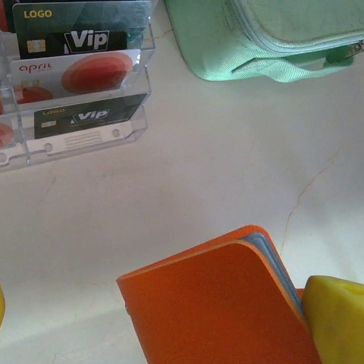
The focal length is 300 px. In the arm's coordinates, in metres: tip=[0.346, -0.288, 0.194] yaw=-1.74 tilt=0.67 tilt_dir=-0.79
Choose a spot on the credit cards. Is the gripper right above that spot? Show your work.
Credit cards: at (82, 56)
Where the gripper would land: (65, 239)
Error right in the picture ≈ -0.002 m
Error up in the picture ≈ 0.123 m
Picture right, in the arm's axes = (cos(yaw), sin(yaw)) = (cos(-1.74), sin(-1.74)) = (-0.168, -0.986)
Picture up, in the arm's axes = (-sin(yaw), cos(yaw)) = (0.986, -0.168)
Move = error right × picture right + error up × picture up = -0.002 × (-0.168, -0.986) + 0.123 × (0.986, -0.168) = (0.122, -0.019) m
New position = tip + move = (0.346, -0.288) + (0.122, -0.019) = (0.468, -0.307) m
Length of the move = √(0.122² + (-0.019)²) = 0.123 m
Lined up (within 0.02 m)? 0.123 ≥ 0.02, so no
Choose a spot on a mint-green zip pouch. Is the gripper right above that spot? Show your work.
Mint-green zip pouch: at (268, 38)
Where the gripper would land: (65, 239)
Error right in the picture ≈ 0.141 m
Error up in the picture ≈ 0.157 m
Picture right, in the arm's axes = (cos(yaw), sin(yaw)) = (cos(-1.74), sin(-1.74)) = (-0.168, -0.986)
Picture up, in the arm's axes = (-sin(yaw), cos(yaw)) = (0.986, -0.168)
Move = error right × picture right + error up × picture up = 0.141 × (-0.168, -0.986) + 0.157 × (0.986, -0.168) = (0.131, -0.165) m
New position = tip + move = (0.346, -0.288) + (0.131, -0.165) = (0.477, -0.453) m
Length of the move = √(0.131² + (-0.165)²) = 0.211 m
Lined up (within 0.02 m)? 0.211 ≥ 0.02, so no
